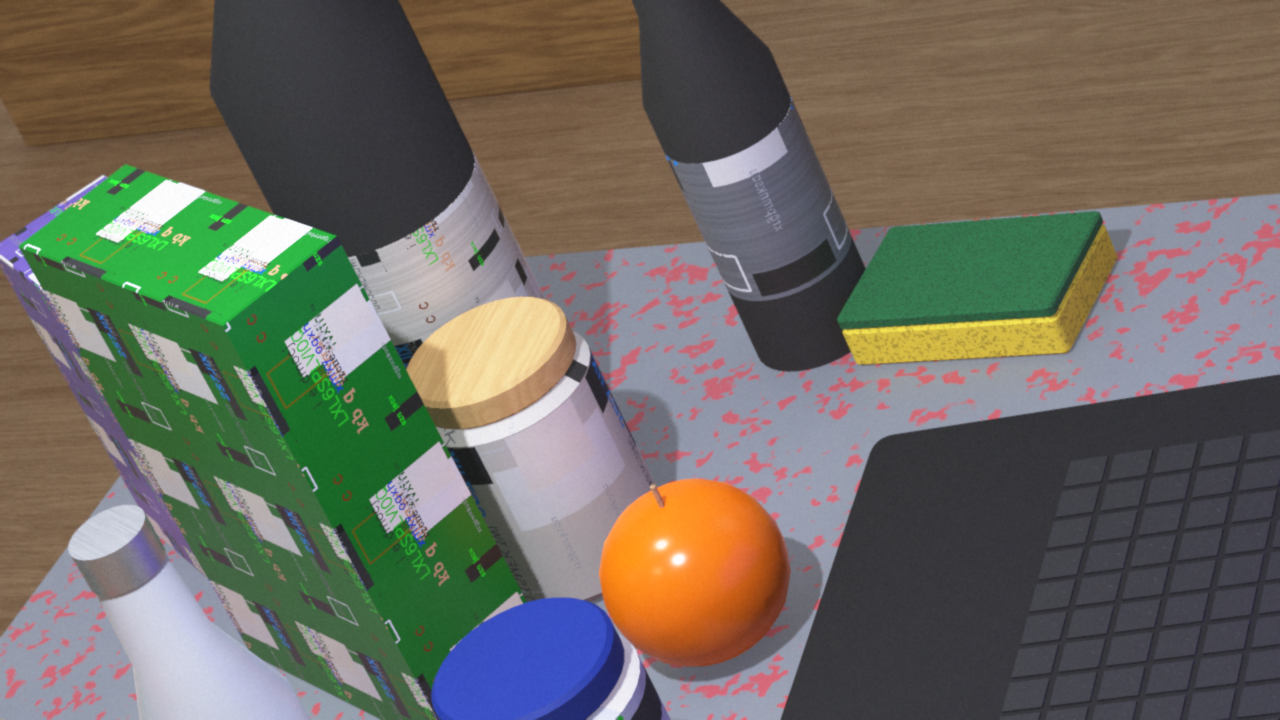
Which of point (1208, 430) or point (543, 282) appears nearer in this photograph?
point (1208, 430)

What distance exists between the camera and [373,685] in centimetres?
164.3

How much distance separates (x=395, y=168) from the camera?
1649mm

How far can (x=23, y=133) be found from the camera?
3983mm

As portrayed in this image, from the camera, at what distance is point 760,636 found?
158.8cm

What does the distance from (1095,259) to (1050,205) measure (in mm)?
1463

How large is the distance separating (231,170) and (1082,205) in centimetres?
97.6

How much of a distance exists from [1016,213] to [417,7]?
728 millimetres

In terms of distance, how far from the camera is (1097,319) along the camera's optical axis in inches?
66.91

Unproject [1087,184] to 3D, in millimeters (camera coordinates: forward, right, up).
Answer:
(3169, 357, 140)

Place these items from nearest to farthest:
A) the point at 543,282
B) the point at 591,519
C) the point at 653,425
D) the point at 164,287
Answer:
the point at 164,287, the point at 591,519, the point at 653,425, the point at 543,282

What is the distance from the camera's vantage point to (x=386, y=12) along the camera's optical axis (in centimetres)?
164.4

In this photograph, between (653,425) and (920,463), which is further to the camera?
(653,425)

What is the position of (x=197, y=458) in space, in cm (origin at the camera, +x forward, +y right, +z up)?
(162.8, -18.1, -4.0)

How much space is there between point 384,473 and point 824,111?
1898mm

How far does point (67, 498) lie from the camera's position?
3.396 meters

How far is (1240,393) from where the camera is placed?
1595 mm
